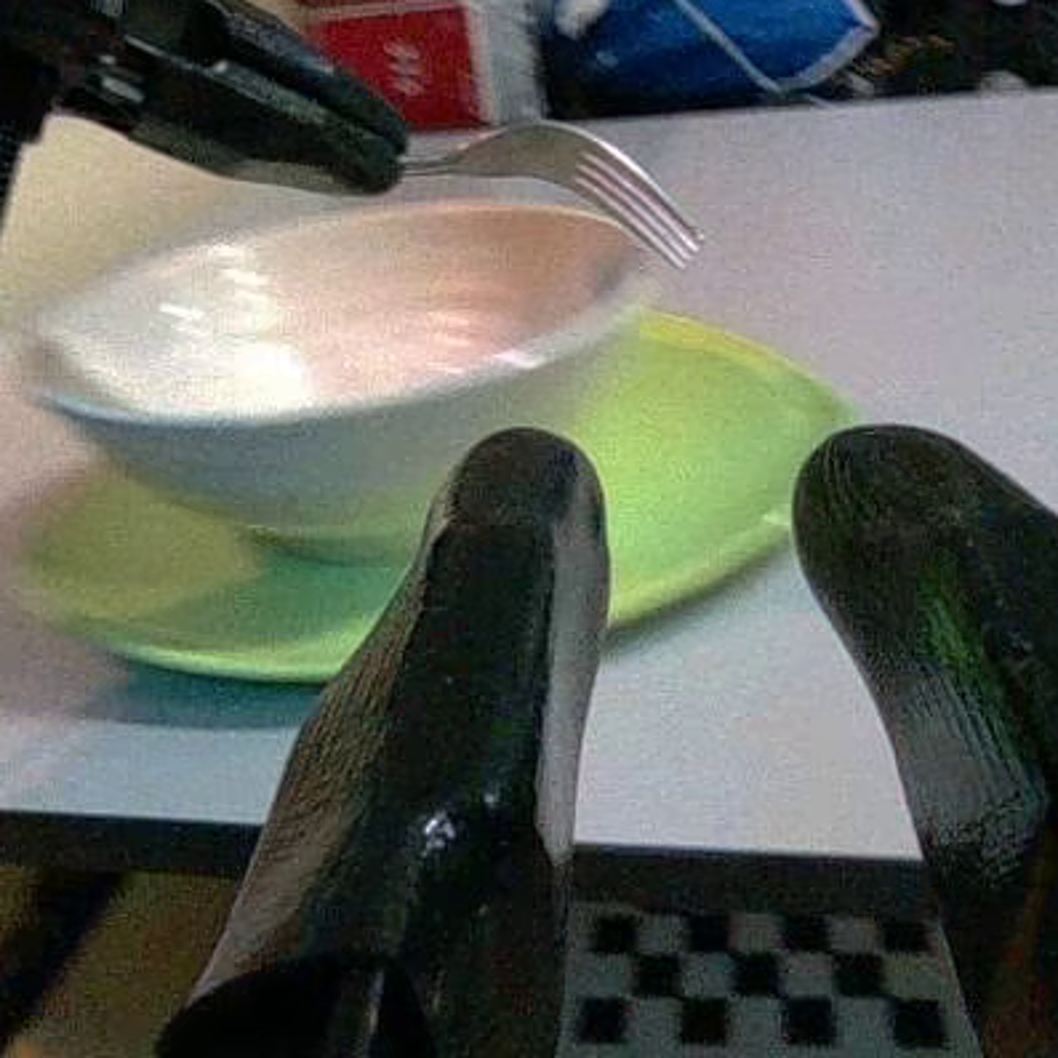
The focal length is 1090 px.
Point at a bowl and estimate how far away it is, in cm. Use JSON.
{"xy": [294, 379], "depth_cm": 32.0}
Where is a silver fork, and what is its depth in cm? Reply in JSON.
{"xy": [648, 219], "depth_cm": 29.5}
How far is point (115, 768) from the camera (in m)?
0.229
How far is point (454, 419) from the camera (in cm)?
22.0
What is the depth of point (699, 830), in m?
0.195
